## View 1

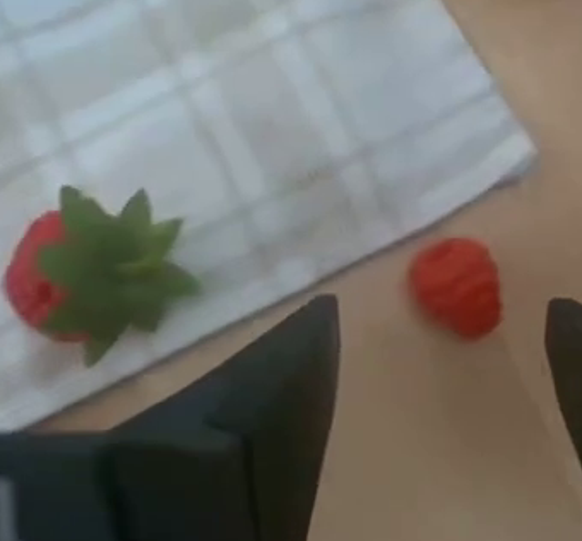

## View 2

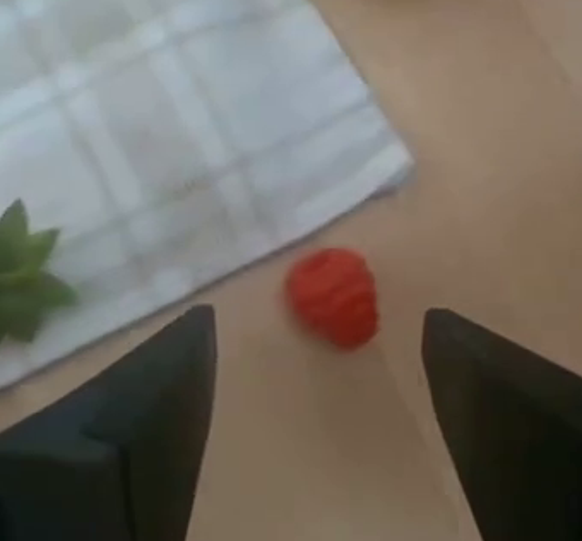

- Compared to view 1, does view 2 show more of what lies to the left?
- no
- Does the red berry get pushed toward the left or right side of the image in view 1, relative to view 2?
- right
